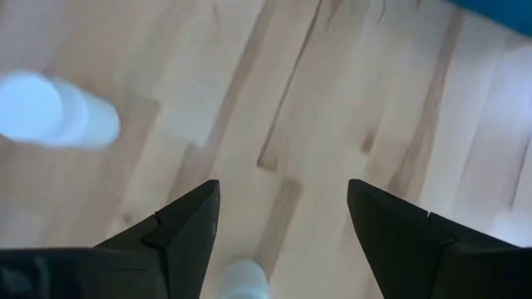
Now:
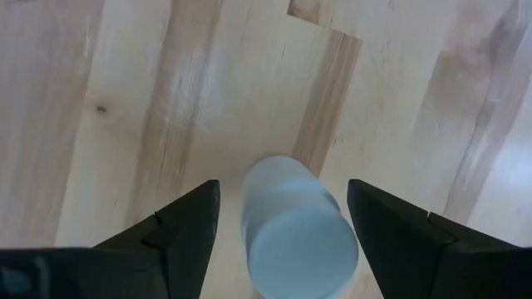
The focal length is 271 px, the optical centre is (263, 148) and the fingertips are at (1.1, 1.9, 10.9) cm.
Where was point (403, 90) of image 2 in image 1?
[331, 216]
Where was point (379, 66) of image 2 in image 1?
[315, 199]
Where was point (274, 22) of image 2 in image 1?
[247, 171]
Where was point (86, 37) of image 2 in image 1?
[126, 172]
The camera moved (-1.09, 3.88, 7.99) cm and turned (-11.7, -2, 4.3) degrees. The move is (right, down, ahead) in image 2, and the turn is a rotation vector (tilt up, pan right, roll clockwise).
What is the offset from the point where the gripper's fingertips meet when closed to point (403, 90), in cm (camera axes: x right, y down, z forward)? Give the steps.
In image 1: (331, 216)
Lens distortion: small
Corrected for the turn = (331, 216) rotated by (11.7, 2, -4.3) degrees = (342, 154)
Disparity in y = 154 - 90 = 64 px
Pixels from centre = 154 - 148 = 6 px
Depth = (focal length * move down - pixels from centre * move ahead) / disparity = (271 * 3.88 - 6 * 7.99) / 64 = (1051.48 - 47.94) / 64 = 1003.54 / 64 = 15.7 cm
Right of the camera: about 8.3 cm
Down from the camera: about -3.4 cm
From the fingertips = (right, down, depth) - fingertips = (8.3, -3.4, 15.7) - (1.1, 1.9, 10.9) = (7.2, -5.3, 4.8) cm
Would closing now pinch that exact spot? no
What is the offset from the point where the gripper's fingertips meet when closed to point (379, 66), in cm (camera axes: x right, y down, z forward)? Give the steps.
In image 1: (315, 199)
Lens distortion: small
Corrected for the turn = (315, 199) rotated by (11.7, 2, -4.3) degrees = (326, 139)
Disparity in y = 139 - 66 = 73 px
Pixels from centre = 139 - 148 = -9 px
Depth = (focal length * move down - pixels from centre * move ahead) / disparity = (271 * 3.88 - (-9) * 7.99) / 73 = (1051.48 - (-71.91)) / 73 = 1123.39 / 73 = 15.4 cm
Right of the camera = (x - centre x) * depth / focal length = (379 - 263) * 15.4 / 271 = 6.6 cm
Down from the camera = (y - centre y) * depth / focal length = (66 - 148) * 15.4 / 271 = -4.7 cm
From the fingertips = (right, down, depth) - fingertips = (6.6, -4.7, 15.4) - (1.1, 1.9, 10.9) = (5.5, -6.6, 4.5) cm
Would closing now pinch that exact spot? no
